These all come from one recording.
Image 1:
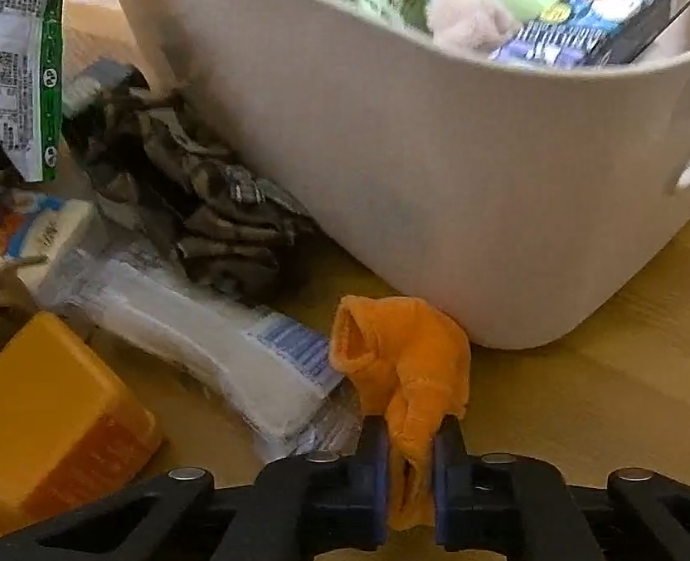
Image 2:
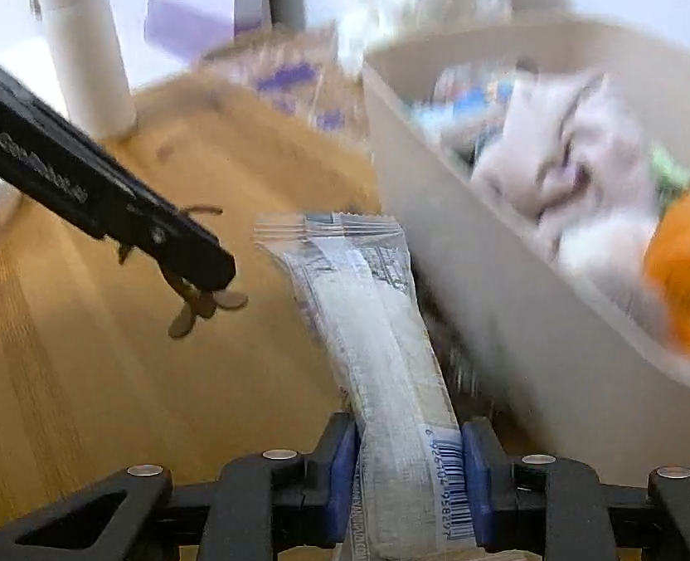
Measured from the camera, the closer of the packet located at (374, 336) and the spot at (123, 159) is the packet located at (374, 336).
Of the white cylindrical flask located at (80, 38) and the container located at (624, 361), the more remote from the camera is the white cylindrical flask.
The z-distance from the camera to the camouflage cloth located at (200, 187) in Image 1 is 189 millimetres.
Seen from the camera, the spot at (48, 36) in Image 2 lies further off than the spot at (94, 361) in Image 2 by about 130 millimetres.
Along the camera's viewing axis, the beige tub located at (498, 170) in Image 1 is 121 millimetres out.
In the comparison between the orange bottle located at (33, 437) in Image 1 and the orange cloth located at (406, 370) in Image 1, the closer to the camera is the orange cloth.
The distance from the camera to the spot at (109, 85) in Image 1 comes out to 265 millimetres.
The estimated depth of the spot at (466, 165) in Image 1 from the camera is 125 millimetres.
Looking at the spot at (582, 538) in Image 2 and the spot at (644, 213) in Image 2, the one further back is the spot at (644, 213) in Image 2.
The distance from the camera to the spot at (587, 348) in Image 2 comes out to 187 millimetres.
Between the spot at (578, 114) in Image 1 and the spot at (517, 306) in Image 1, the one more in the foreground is the spot at (578, 114) in Image 1.
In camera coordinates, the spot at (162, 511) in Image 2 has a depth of 84 millimetres.
